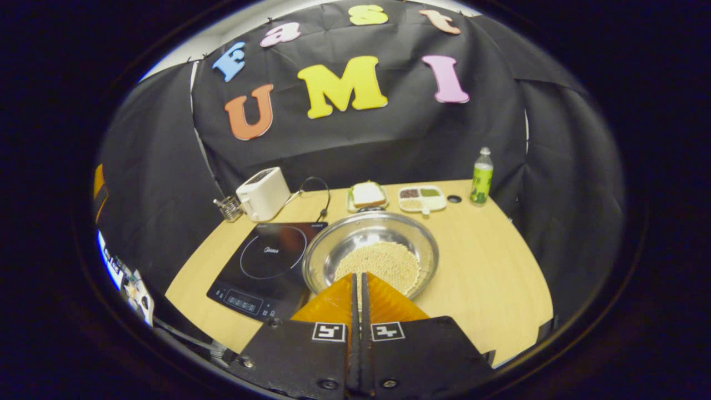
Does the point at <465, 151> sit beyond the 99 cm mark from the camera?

no

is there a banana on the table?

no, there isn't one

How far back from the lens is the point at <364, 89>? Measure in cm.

63.2

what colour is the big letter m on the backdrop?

yellow

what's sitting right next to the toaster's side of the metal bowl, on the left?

a black induction cooktop is just left of the metal bowl.

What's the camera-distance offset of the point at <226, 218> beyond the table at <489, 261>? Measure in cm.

33.2

